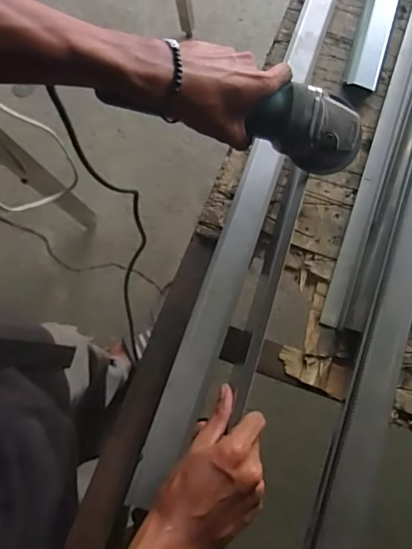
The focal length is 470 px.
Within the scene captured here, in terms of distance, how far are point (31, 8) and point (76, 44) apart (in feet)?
0.129

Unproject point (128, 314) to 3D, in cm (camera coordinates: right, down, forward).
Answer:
(-19.3, 8.9, 134.1)

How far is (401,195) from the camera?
536mm

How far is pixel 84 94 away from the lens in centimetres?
139.5

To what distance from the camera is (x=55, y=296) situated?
1.390 metres

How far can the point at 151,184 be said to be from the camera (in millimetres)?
1415

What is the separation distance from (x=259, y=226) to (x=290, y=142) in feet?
0.430

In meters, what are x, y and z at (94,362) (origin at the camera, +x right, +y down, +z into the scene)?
(-0.163, 0.122, 0.801)

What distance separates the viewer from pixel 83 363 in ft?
2.217

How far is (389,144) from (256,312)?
0.267 m

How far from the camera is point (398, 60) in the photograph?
566 mm

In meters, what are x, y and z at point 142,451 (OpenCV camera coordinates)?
(-0.056, 0.167, 0.528)

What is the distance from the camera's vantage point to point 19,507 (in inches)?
19.07

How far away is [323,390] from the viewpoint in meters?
0.528

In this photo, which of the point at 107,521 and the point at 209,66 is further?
the point at 107,521

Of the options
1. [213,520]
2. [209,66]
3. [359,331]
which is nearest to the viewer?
[209,66]

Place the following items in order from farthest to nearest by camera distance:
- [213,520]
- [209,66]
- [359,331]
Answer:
[359,331], [213,520], [209,66]

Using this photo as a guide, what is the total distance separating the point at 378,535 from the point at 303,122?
4.073 ft

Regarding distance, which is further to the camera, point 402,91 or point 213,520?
point 402,91

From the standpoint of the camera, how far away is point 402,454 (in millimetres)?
1268

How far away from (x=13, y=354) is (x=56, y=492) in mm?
142

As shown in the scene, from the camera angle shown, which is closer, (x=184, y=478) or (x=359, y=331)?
(x=184, y=478)

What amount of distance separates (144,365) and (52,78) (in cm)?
31.6
